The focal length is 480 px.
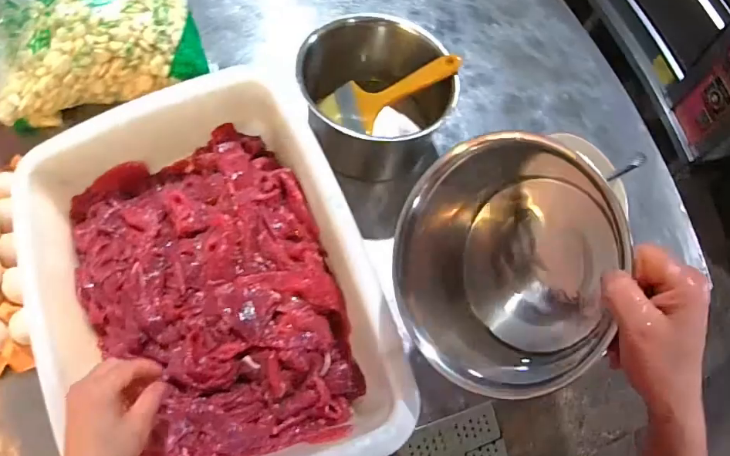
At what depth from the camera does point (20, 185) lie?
0.396 m

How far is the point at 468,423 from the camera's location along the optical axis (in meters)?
1.176

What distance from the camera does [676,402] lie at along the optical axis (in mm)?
232

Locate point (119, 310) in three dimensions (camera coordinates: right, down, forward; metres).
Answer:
(-0.256, 0.086, 0.447)

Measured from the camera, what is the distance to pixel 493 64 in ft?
2.190

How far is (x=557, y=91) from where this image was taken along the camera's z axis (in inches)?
26.44

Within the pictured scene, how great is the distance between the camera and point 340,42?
0.507 m

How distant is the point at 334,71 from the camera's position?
1.757 ft

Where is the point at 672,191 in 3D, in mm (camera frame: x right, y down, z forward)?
(487, -68, 626)

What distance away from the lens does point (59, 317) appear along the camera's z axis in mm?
396

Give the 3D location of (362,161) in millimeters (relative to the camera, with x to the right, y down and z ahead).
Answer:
(-1, -81, 580)

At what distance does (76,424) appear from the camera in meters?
0.297
